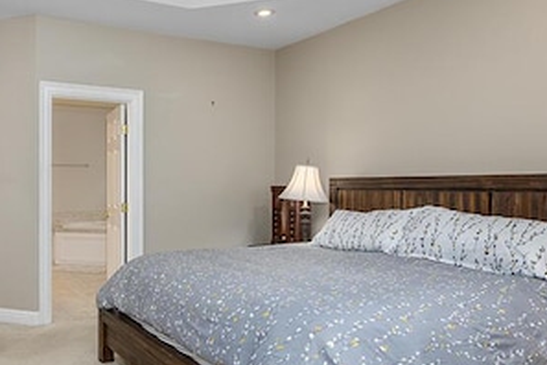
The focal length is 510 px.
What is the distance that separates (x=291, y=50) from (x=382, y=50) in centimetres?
116

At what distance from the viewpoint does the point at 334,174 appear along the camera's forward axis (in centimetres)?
488

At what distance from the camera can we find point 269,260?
9.77ft

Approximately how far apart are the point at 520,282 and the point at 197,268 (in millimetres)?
1497

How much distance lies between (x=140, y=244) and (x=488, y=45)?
3.08 meters

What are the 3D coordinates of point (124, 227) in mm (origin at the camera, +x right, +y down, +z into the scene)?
(-1398, 424, 4522)

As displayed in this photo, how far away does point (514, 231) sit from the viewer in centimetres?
296

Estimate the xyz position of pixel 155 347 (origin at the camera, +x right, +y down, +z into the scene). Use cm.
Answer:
(-61, 86, 252)

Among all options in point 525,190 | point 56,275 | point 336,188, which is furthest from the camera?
point 56,275

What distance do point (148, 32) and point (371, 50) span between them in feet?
6.45

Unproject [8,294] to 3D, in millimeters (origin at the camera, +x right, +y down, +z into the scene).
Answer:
(-2270, 963, 3931)

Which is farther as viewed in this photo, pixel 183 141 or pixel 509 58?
pixel 183 141

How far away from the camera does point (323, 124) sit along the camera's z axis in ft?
16.4

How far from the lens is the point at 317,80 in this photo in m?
5.06

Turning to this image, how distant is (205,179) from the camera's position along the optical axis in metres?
5.02

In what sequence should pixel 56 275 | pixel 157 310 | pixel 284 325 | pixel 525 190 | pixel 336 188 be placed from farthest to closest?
1. pixel 56 275
2. pixel 336 188
3. pixel 525 190
4. pixel 157 310
5. pixel 284 325

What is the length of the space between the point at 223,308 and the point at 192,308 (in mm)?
225

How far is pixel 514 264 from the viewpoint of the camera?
2817 millimetres

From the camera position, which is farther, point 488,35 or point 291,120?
point 291,120

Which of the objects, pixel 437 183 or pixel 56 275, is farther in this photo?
pixel 56 275

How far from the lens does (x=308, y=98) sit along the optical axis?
16.9 ft

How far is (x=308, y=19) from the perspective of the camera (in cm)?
463

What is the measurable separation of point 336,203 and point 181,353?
2599mm
